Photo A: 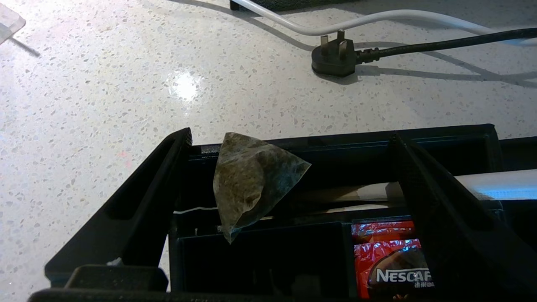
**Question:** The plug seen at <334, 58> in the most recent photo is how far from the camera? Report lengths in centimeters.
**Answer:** About 21.9 cm.

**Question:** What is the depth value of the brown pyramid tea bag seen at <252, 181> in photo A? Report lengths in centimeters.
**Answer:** About 10.3 cm.

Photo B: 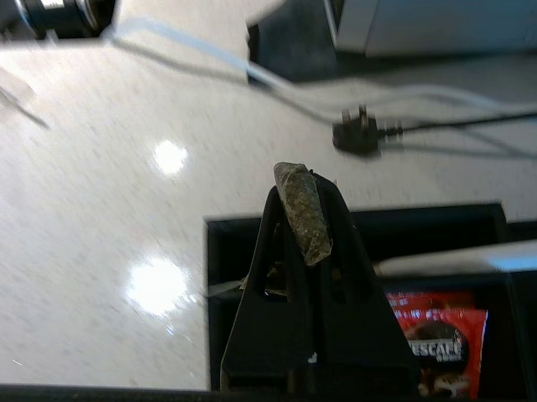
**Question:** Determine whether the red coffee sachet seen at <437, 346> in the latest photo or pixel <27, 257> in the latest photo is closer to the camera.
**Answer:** The red coffee sachet seen at <437, 346> in the latest photo.

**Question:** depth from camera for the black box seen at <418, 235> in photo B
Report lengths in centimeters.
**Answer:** About 20.6 cm.

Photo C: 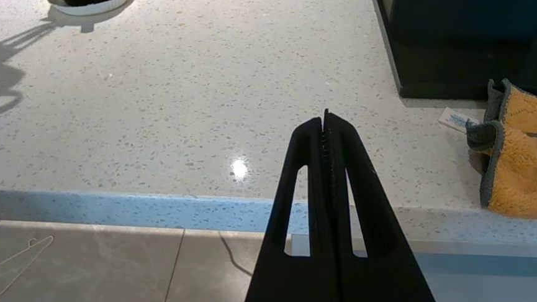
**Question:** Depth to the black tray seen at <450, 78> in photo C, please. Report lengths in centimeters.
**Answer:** About 37.3 cm.

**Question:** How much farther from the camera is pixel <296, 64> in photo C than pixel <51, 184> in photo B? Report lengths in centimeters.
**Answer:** 10.5 cm.

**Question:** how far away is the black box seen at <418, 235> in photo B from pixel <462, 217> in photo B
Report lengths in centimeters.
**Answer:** About 2.6 cm.

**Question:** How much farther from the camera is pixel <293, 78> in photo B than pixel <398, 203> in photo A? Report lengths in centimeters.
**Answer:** 20.5 cm.

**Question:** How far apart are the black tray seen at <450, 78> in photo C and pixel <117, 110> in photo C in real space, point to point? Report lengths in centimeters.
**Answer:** About 30.9 cm.

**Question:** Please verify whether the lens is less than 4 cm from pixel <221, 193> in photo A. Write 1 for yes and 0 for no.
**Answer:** 0

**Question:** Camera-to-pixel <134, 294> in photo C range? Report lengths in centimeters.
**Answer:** About 115.9 cm.

